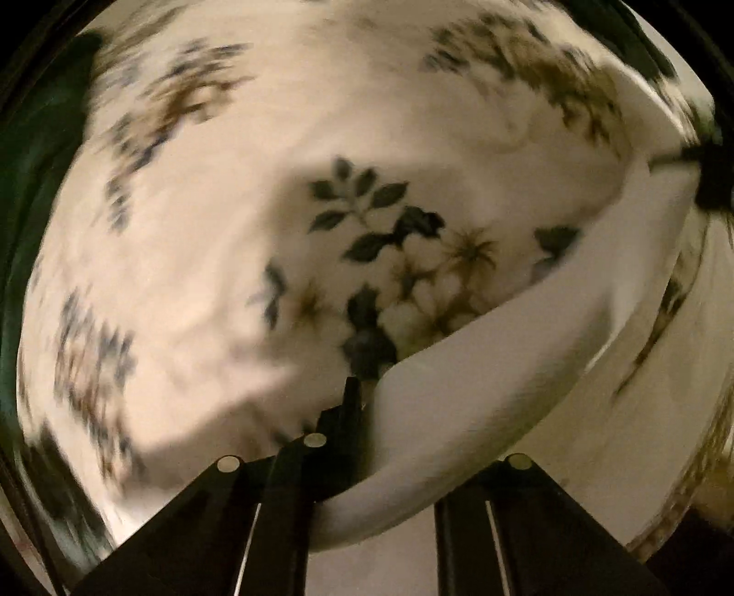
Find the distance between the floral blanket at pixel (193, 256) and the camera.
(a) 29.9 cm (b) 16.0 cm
(b) 16.0 cm
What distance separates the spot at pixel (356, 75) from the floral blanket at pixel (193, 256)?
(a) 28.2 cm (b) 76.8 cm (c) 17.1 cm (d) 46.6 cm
(c) 17.1 cm
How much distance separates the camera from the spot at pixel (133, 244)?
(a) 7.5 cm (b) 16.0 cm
(b) 16.0 cm
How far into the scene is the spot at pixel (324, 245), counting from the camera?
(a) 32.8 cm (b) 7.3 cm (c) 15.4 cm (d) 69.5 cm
(c) 15.4 cm
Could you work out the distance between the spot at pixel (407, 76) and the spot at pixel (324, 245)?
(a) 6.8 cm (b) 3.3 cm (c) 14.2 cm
(c) 14.2 cm
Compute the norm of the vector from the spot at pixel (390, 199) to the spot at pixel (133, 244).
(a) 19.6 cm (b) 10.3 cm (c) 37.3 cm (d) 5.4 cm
(a) 19.6 cm
